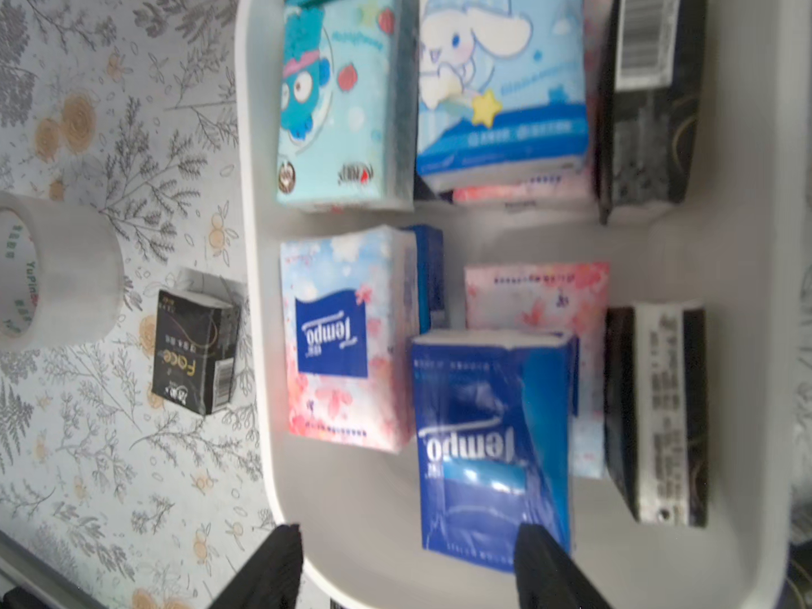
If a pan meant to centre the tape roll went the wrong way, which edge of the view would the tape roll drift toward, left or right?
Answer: Left.
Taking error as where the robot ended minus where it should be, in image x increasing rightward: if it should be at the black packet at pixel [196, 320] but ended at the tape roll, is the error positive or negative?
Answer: Negative.
